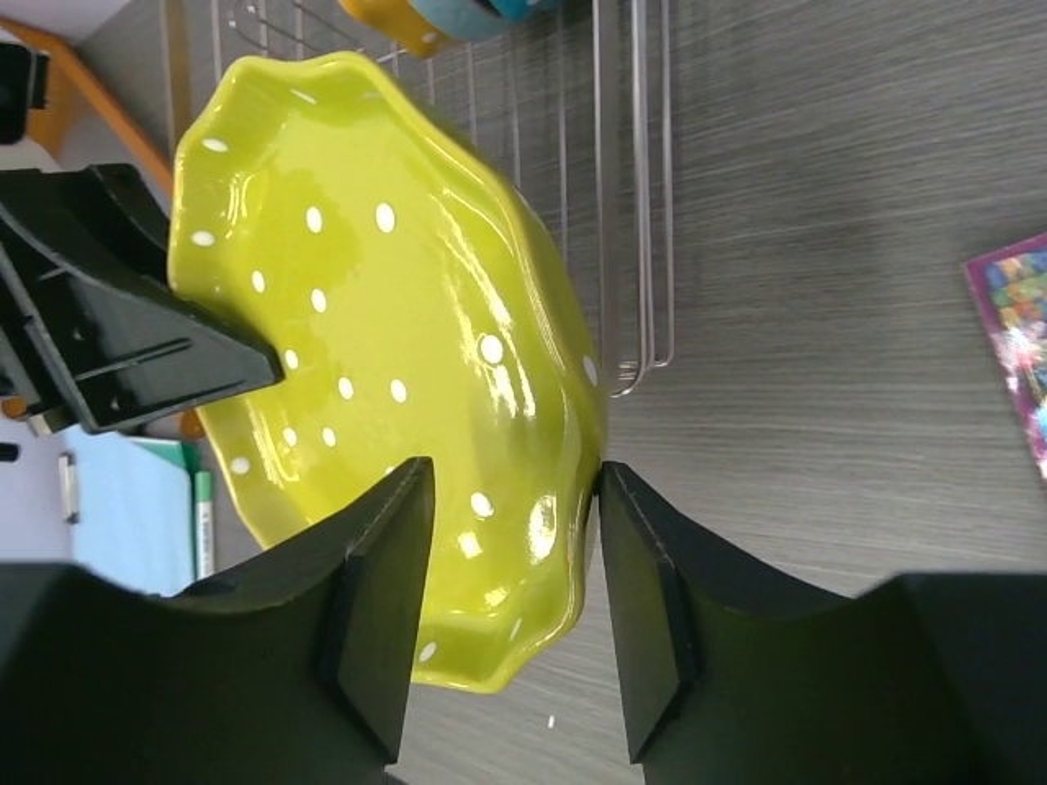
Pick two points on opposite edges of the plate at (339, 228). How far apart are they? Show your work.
Real span ≈ 18.1 cm
Edges: (277, 61), (508, 678)
Span in pixels = √((508 − 277)² + (678 − 61)²) = 659 px
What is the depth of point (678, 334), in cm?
32.3
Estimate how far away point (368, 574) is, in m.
0.087
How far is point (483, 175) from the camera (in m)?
0.146
